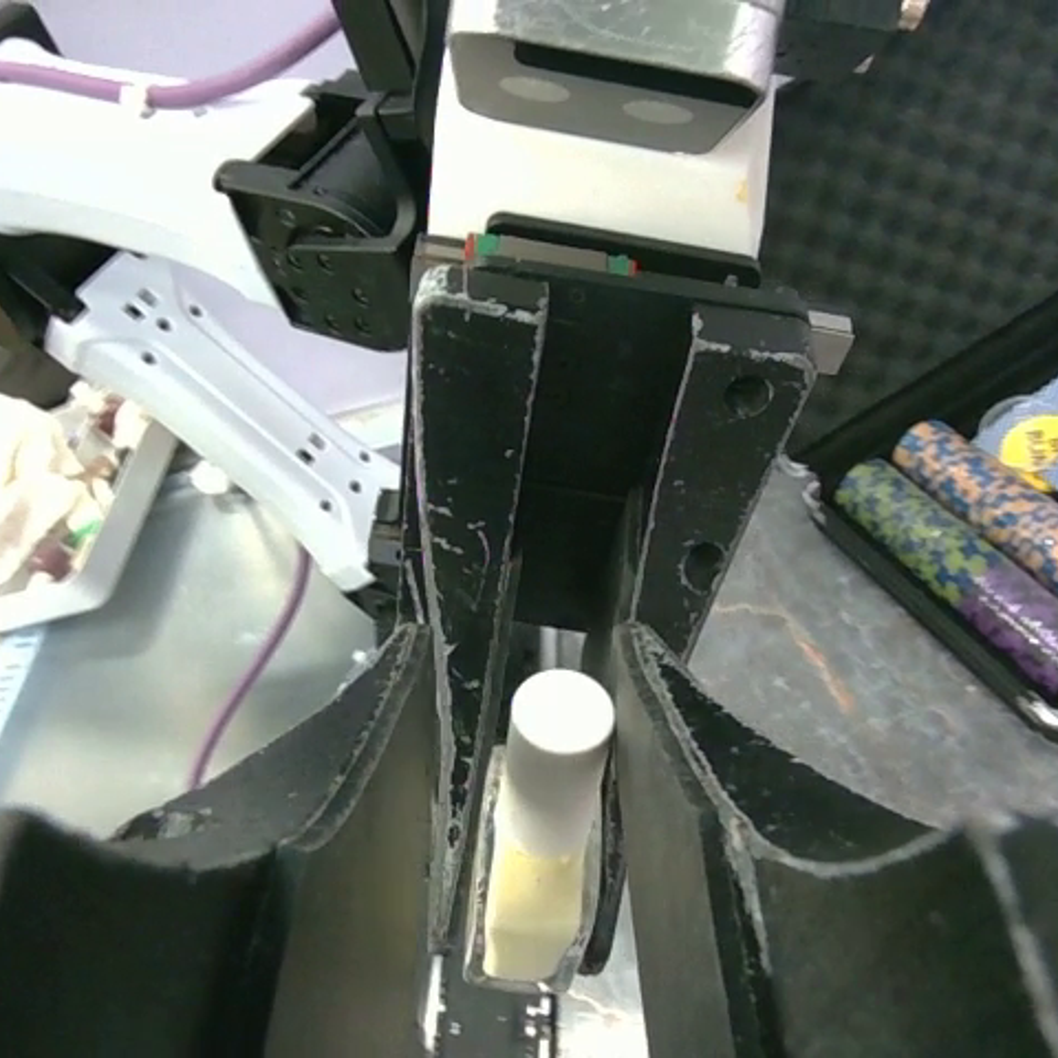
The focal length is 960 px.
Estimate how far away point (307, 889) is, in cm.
7.2
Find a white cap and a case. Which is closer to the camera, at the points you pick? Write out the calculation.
White cap: at (563, 715), depth ≈ 13.9 cm
Case: at (964, 203), depth ≈ 58.3 cm
Comparison: 13.9 < 58.3
Answer: white cap
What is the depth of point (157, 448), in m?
0.849
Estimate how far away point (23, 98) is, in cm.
33.8
